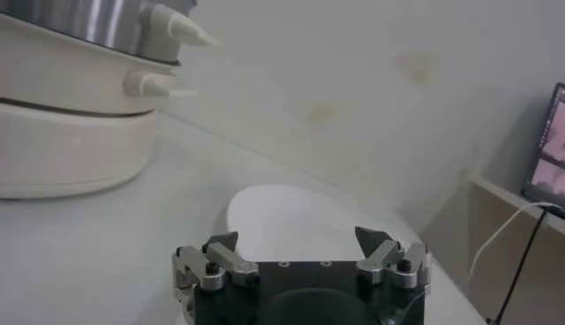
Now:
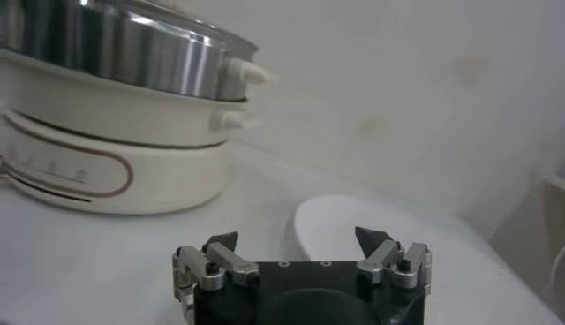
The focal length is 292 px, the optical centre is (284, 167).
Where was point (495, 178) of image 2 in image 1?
[431, 177]
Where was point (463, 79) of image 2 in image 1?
[411, 77]
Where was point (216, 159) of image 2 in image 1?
[138, 132]
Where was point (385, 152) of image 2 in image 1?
[332, 143]
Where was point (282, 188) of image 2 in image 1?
[221, 173]
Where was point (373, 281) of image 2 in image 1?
on the gripper
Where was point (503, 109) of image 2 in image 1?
[444, 110]
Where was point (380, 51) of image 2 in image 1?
[335, 37]
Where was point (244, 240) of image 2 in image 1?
[165, 230]
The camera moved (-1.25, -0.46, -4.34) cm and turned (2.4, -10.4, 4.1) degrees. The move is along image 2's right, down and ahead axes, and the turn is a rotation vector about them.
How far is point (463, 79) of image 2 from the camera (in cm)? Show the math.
Same point in image 1: (411, 77)
Lens distortion: small
Corrected for the turn = (411, 77) rotated by (-2.4, 10.4, -4.1) degrees = (471, 70)
Parallax in y = 70 - 79 = -9 px, too small to triangulate
Depth by eye ~ 63.7 cm
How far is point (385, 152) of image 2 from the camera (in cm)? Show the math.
Same point in image 1: (332, 143)
Lens distortion: small
Corrected for the turn = (332, 143) rotated by (-2.4, 10.4, -4.1) degrees = (387, 149)
Parallax in y = 149 - 152 = -3 px, too small to triangulate
Depth by eye ~ 70.7 cm
